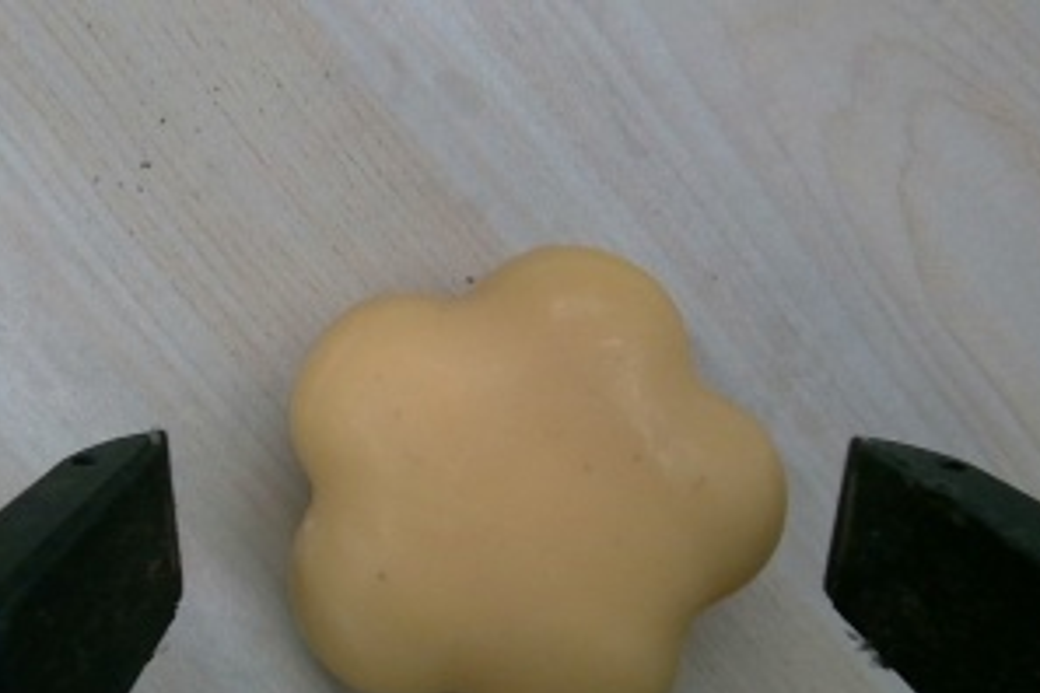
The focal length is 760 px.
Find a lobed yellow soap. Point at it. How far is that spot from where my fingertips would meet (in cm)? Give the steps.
Where the fingertips would meet: pixel (493, 463), depth ≈ 11.2 cm
Lobed yellow soap: pixel (551, 484), depth ≈ 9.1 cm
Ahead = object depth - fingertip depth = 9.1 - 11.2 = -2.1 cm
Right of the fingertips ≈ 0.5 cm
Down from the fingertips ≈ 0.1 cm
Total distance = sqrt(ahead^2 + right^2 + down^2) = sqrt((-2.1)^2 + 0.5^2 + 0.1^2) = 2.2 cm
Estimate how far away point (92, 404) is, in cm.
12.2
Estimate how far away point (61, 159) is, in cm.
12.1
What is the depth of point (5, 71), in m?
0.121
